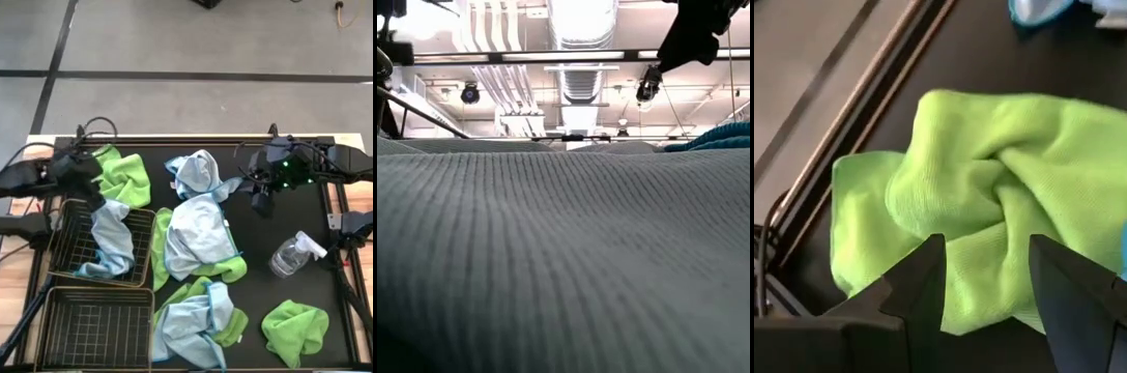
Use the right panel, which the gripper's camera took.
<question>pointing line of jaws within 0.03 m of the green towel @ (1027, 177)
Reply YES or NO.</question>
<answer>NO.</answer>
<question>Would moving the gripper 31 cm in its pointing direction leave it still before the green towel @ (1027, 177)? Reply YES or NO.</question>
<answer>NO.</answer>
